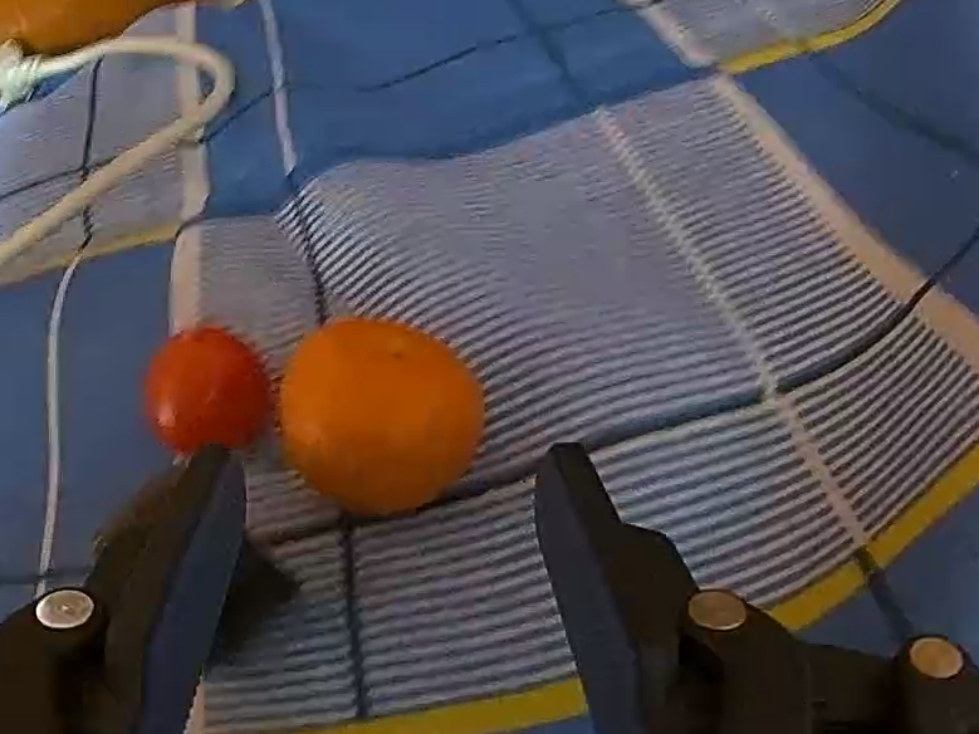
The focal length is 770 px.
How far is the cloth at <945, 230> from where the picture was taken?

Looks like 146 mm.

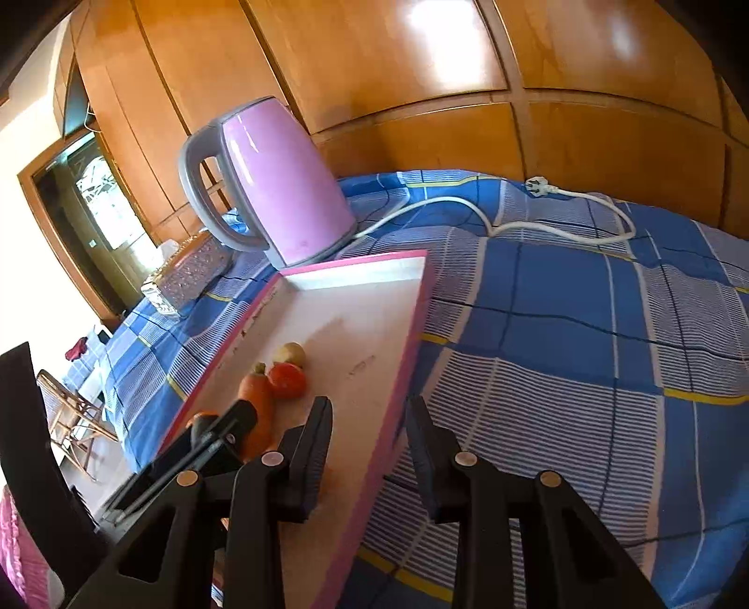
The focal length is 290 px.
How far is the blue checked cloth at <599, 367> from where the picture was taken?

Looks like 154 mm.

